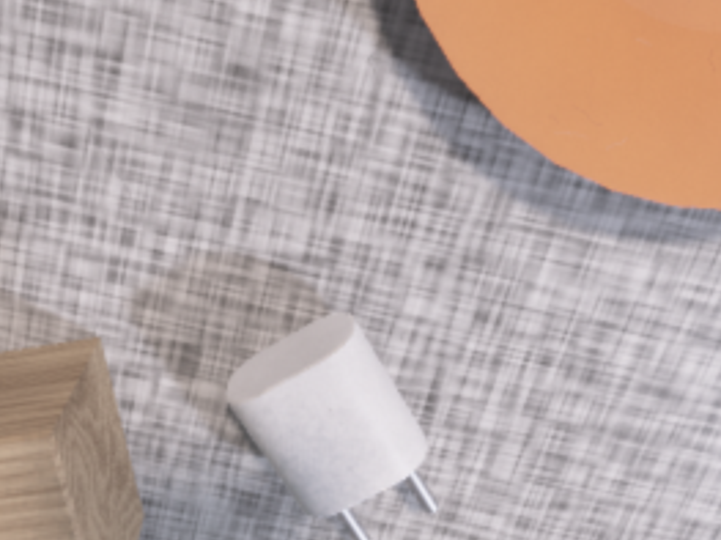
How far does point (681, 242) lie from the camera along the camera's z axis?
7.95 inches

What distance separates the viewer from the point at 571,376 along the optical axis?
0.683 ft

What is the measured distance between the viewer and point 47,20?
17.0 cm

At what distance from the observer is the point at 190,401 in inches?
7.79

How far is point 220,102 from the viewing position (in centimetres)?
17.9

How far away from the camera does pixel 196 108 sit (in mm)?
179

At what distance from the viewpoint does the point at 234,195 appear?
7.30 inches

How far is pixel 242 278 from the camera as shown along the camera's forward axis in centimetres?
19.1
